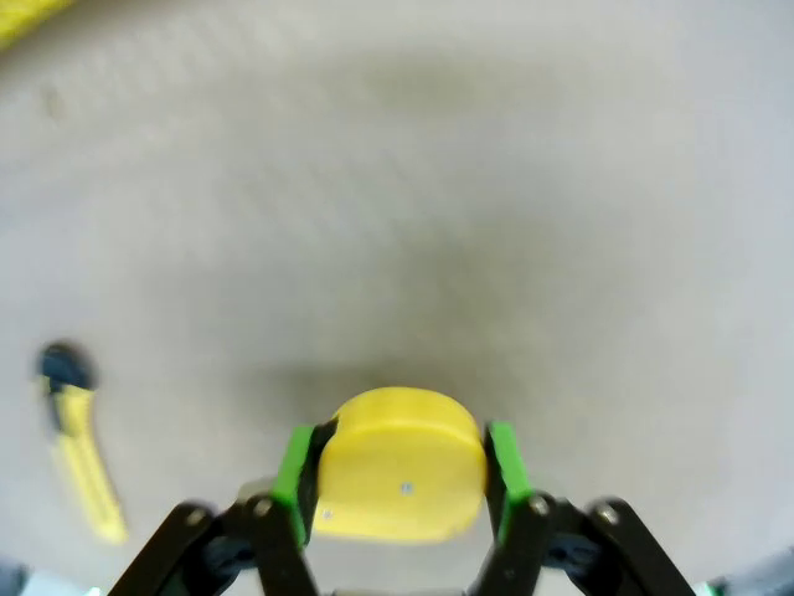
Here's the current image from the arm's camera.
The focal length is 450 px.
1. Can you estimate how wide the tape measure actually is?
Roughly 5.0 centimetres.
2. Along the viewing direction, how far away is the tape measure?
Close to 12.5 centimetres.
